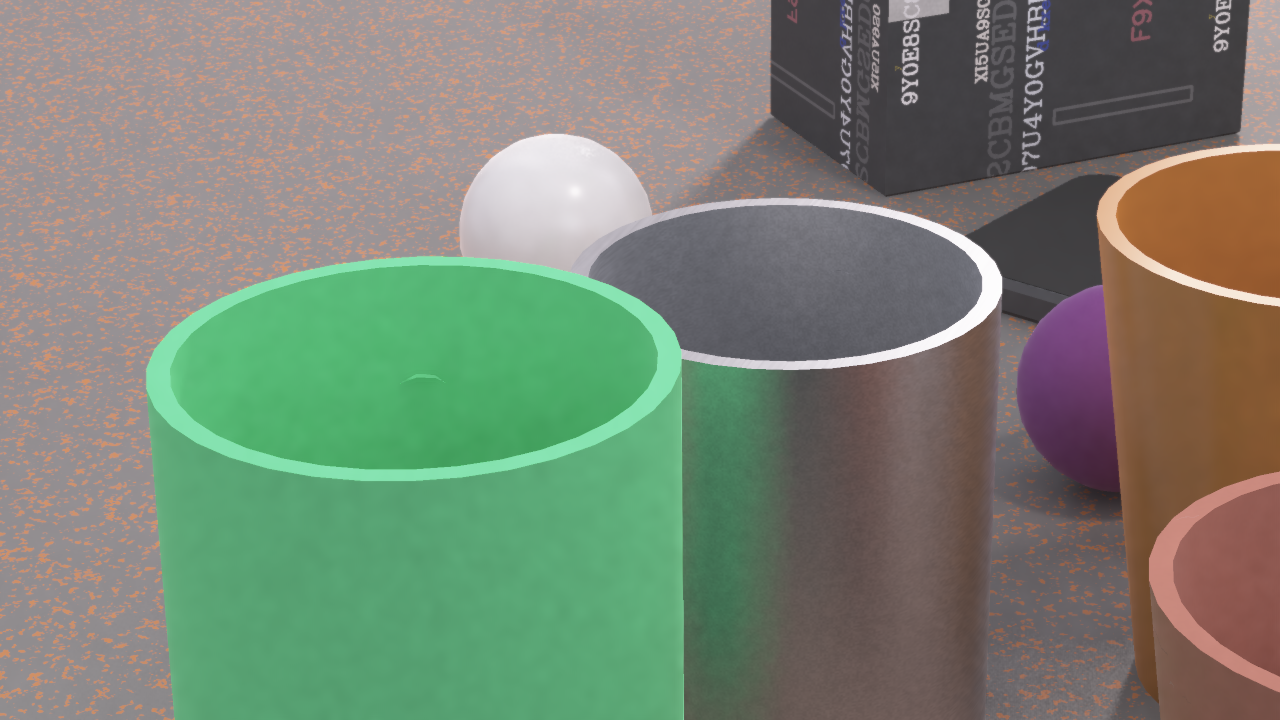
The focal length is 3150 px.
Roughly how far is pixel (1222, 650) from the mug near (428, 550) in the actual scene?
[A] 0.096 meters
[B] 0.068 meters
A
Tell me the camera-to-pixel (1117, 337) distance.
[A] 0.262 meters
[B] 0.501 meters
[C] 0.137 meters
B
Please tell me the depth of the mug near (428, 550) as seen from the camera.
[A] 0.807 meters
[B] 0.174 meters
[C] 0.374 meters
C
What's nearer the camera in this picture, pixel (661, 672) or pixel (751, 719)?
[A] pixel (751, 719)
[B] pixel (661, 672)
B
